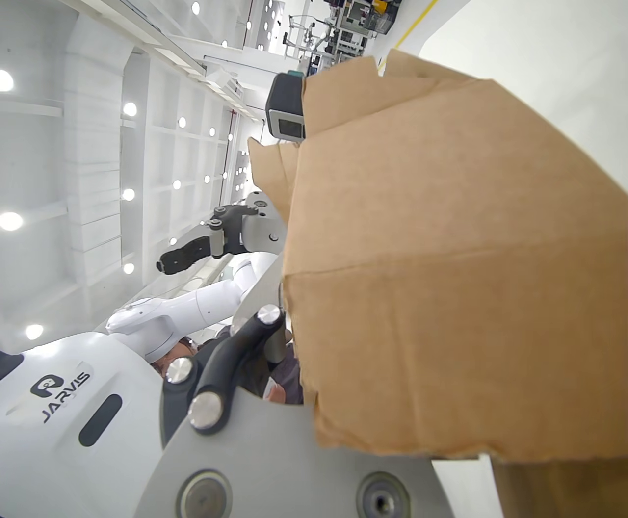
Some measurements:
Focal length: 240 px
(1) what is distance between pixel (167, 16) and pixel (148, 106)
A) 80 centimetres
B) 162 centimetres
C) 230 centimetres
D) 114 centimetres
Solution: B
(2) how far between pixel (183, 165) and pixel (139, 197)
A) 711 centimetres
B) 150 centimetres
C) 327 centimetres
D) 69 centimetres
Solution: B
(3) In this picture, how far from the camera is pixel (275, 87)?
A) 30 centimetres
B) 15 centimetres
C) 59 centimetres
Solution: B
(4) What distance separates pixel (148, 106) from the camera?
A) 231 centimetres
B) 449 centimetres
C) 872 centimetres
D) 1693 centimetres
Solution: B
(5) Which would the camera see as farther away: pixel (183, 165) or pixel (149, 108)?
A) pixel (183, 165)
B) pixel (149, 108)
Solution: A
(6) Give me the depth of pixel (122, 86).
A) 210 centimetres
B) 420 centimetres
Solution: B
(7) What distance is pixel (167, 16) from the camera at?
A) 186 centimetres
B) 371 centimetres
Solution: B
(8) the depth at pixel (139, 197)?
A) 865 centimetres
B) 473 centimetres
Solution: B
